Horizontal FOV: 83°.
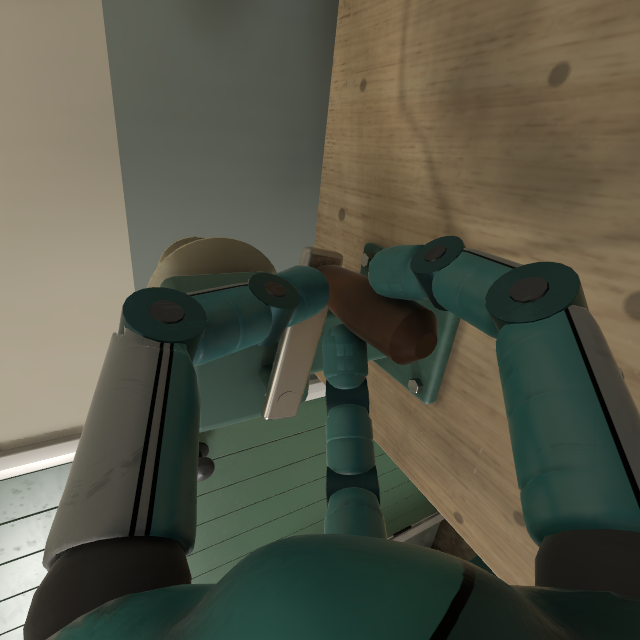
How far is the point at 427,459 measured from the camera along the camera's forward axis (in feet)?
1.06

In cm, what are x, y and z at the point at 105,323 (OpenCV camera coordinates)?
(-33.8, 0.6, 56.3)

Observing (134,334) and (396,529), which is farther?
(396,529)

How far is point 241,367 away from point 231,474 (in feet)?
2.39

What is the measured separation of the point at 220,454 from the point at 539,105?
804 mm

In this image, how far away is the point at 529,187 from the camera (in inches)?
8.55

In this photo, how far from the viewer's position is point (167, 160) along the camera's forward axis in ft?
1.68

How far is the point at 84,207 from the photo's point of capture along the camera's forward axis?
1.601 feet

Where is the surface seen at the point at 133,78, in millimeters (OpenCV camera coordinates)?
(-239, -309, 458)

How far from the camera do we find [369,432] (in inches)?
5.38

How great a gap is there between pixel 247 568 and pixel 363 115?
382mm

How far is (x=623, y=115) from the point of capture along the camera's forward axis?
17.5 cm

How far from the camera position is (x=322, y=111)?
592 mm

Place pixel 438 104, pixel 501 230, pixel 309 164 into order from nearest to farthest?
pixel 501 230 < pixel 438 104 < pixel 309 164

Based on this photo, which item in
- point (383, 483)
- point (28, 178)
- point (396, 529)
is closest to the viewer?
point (28, 178)

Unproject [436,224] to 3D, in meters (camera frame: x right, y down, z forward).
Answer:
(0.092, -0.075, 0.282)

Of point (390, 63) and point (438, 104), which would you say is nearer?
point (438, 104)

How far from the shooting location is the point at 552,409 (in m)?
0.06

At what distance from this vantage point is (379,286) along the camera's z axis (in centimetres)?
12.6

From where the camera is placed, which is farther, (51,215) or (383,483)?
(383,483)

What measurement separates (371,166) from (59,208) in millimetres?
418

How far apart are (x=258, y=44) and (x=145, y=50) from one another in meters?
0.15

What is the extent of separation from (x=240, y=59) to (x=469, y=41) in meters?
0.39
